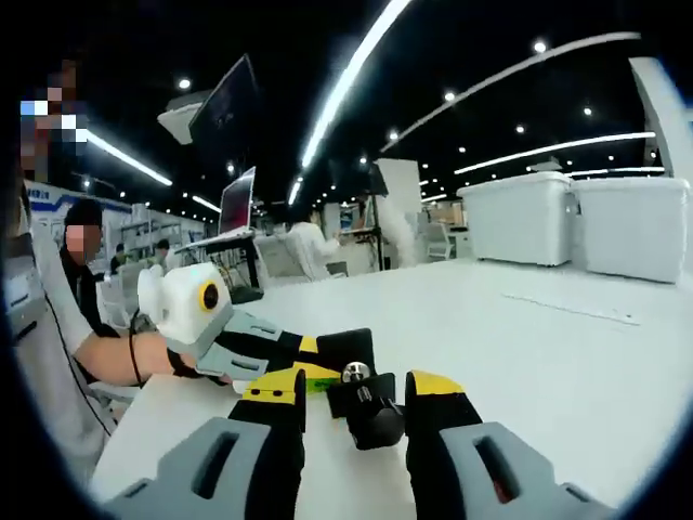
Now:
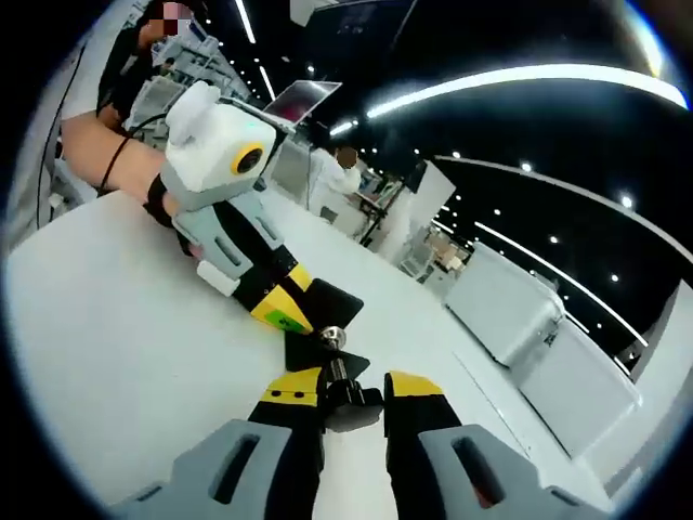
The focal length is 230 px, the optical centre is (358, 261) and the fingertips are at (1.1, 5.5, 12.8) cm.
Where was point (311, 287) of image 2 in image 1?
[319, 346]
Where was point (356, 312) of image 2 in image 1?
[370, 338]
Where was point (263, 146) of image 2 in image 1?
[212, 280]
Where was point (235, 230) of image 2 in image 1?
[242, 346]
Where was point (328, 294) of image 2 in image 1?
[335, 341]
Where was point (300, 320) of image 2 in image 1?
[328, 374]
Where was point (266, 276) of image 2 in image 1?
[287, 361]
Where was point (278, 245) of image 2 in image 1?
[279, 334]
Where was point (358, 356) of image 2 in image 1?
[382, 374]
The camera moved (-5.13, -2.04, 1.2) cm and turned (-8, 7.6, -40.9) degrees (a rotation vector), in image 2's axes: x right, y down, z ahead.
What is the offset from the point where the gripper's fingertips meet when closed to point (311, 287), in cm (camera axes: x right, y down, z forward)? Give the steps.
Same point in image 1: (319, 346)
Lens distortion: too large to triangulate
Depth ≈ 17.4 cm
Right of the camera = (x - centre x) × depth / focal length = (311 - 358) × 17.4 / 230 = -3.6 cm
Down from the camera = (y - centre y) × depth / focal length = (287 - 261) × 17.4 / 230 = 2.0 cm
Offset = (right, down, depth) - fingertips = (-3.6, 2.0, 17.4) - (1.1, 5.5, 12.8) = (-4.7, -3.5, 4.6) cm
Between the fingers? no
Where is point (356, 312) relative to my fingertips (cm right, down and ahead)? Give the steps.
Same point in image 1: (370, 338)
Lens distortion: small
Without the rotation = (370, 338) rotated by (8, -7.6, 40.9) degrees = (300, 286)
Shift in x = 300 - 356 = -56 px
Pixels from centre = 300 - 358 = -58 px
Depth = (focal length × move right - pixels from centre × move ahead) / shift = (230 × (-5.13) - (-58) × 1.2) / (-56) = (-1179.9 - (-69.6)) / (-56) = -1110.3 / (-56) = 19.8 cm
Right of the camera = (x - centre x) × depth / focal length = (356 - 358) × 19.8 / 230 = -0.2 cm
Down from the camera = (y - centre y) × depth / focal length = (312 - 261) × 19.8 / 230 = 4.4 cm
Offset = (right, down, depth) - fingertips = (-0.2, 4.4, 19.8) - (1.1, 5.5, 12.8) = (-1.3, -1.1, 7.0) cm
Between the fingers? no
